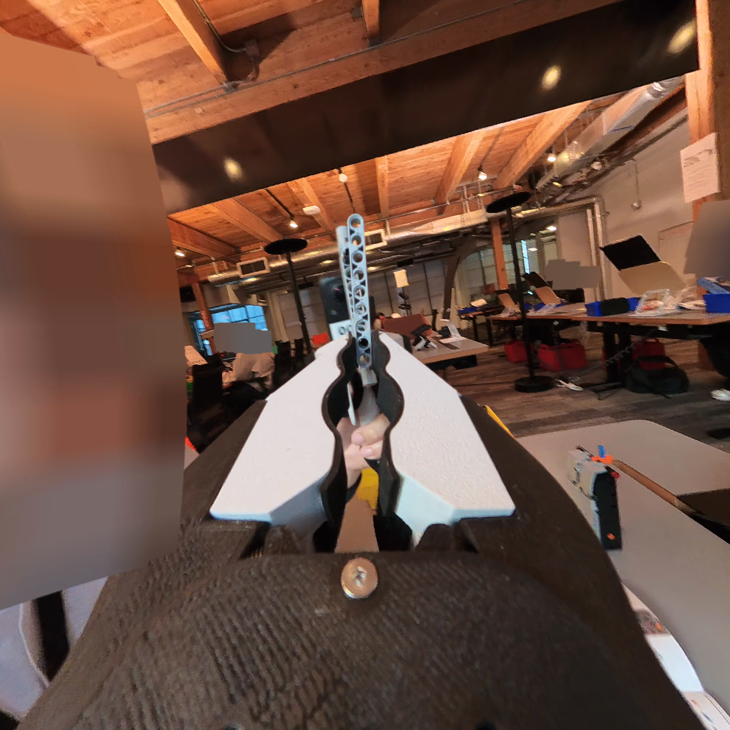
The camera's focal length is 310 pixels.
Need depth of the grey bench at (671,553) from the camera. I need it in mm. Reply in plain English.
Approximately 375 mm.
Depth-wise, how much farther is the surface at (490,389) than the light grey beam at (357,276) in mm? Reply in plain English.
3356 mm behind.
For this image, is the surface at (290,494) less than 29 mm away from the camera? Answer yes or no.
no
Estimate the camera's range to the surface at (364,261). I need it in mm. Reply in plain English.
The depth is 138 mm.
